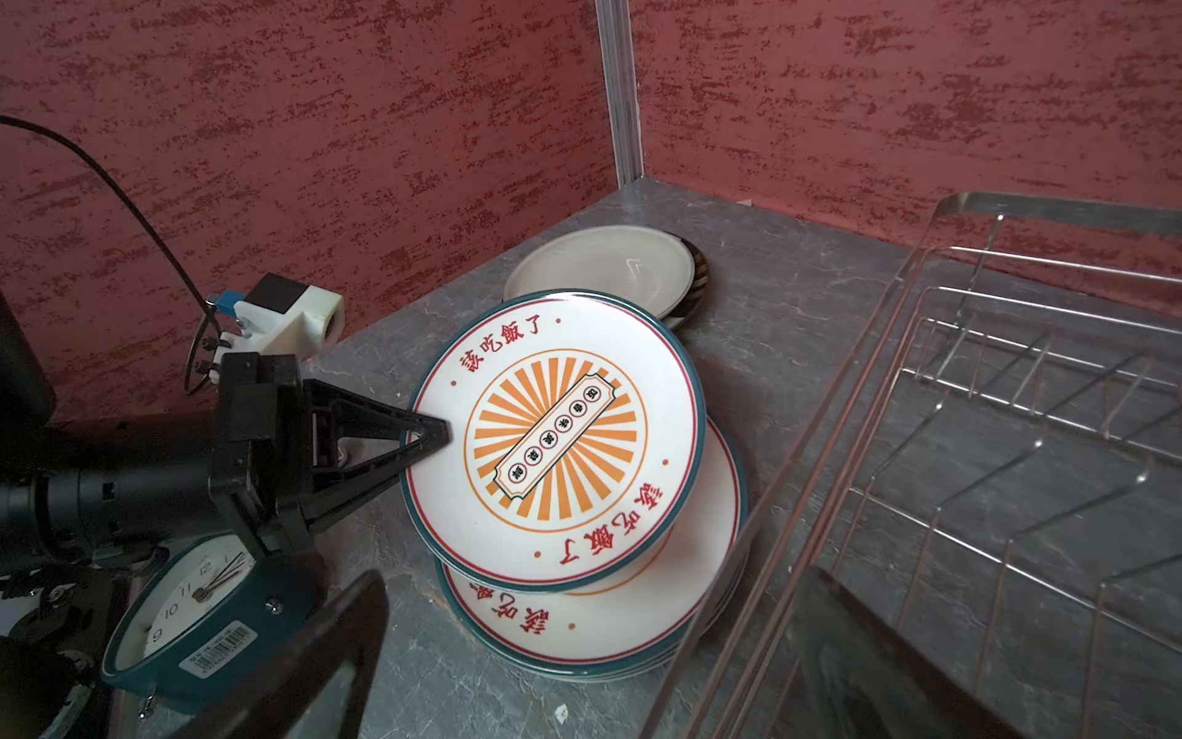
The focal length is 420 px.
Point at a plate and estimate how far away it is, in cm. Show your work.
Position in the image: (564, 388)
Edges: (541, 591), (571, 291)
Size in pixels = sqrt((571 - 541)**2 + (591 - 291)**2) = 301 px
Actual size ~ 17.5 cm
Depth = focal length * actual size / size in pixels = 420 * 17.5 / 301 = 24.4 cm
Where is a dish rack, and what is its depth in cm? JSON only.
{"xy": [974, 486], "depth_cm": 25.3}
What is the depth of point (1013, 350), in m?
0.32
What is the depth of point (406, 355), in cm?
47.4
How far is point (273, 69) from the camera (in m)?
0.42
